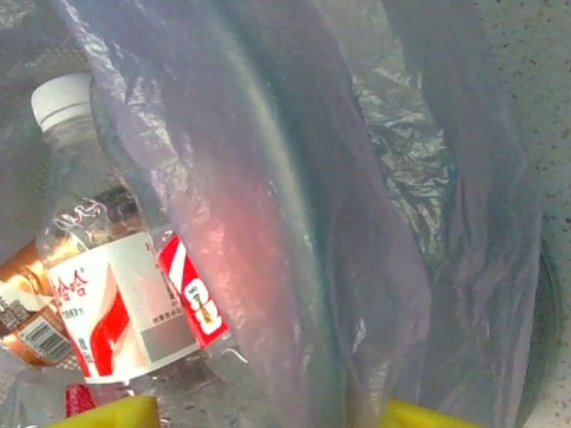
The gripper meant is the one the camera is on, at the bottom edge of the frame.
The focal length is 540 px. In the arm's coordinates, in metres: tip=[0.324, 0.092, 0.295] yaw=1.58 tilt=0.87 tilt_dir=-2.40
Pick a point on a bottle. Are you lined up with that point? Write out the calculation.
Bottle: at (125, 320)
Where the gripper would land if lowered vertically: (556, 336)
Error right in the picture ≈ -0.095 m
Error up in the picture ≈ 0.014 m
Picture right, in the arm's axes = (cos(yaw), sin(yaw)) = (cos(1.58), sin(1.58)) = (-0.009, 1.000)
Picture up, in the arm's axes = (-sin(yaw), cos(yaw)) = (-1.000, -0.009)
Move = error right × picture right + error up × picture up = -0.095 × (-0.009, 1.000) + 0.014 × (-1.000, -0.009) = (-0.013, -0.095) m
New position = tip + move = (0.324, 0.092) + (-0.013, -0.095) = (0.311, -0.003) m
Distance to move = √((-0.013)² + (-0.095)²) = 0.096 m
Lined up (within 0.02 m)? 0.096 ≥ 0.02, so no
